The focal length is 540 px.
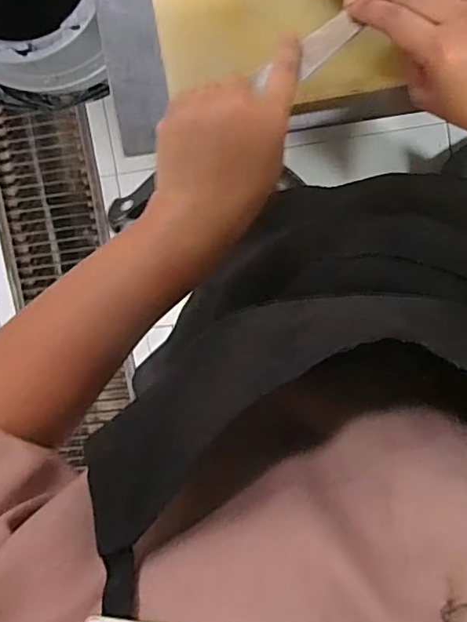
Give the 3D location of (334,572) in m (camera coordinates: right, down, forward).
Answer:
(0.033, 0.078, 0.185)

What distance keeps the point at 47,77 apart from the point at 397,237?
24.69 inches

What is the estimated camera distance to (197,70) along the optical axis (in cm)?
39.5

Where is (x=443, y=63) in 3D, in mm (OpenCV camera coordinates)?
(122, -145, 282)

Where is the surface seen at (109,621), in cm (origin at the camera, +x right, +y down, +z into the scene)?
(-3.6, 8.8, 18.2)

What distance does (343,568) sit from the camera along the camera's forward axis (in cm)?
18.6

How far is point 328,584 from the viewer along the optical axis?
18.3cm

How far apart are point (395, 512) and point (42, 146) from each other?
159.4cm

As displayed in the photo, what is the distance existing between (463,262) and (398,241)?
53 millimetres

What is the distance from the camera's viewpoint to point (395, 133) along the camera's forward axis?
3.892 feet

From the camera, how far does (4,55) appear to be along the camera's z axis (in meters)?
0.715

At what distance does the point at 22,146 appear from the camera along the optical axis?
1506mm

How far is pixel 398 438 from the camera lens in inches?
8.12

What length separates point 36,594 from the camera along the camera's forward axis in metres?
0.207

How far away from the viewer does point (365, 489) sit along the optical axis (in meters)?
0.202
